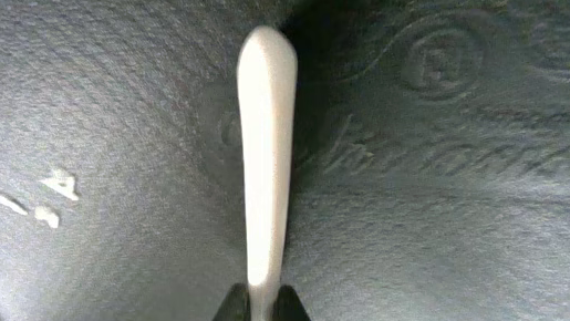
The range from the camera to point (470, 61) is seven centimetres.
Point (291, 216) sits nine centimetres from the camera.
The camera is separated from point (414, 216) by eight centimetres.
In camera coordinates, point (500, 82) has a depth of seven centimetres.
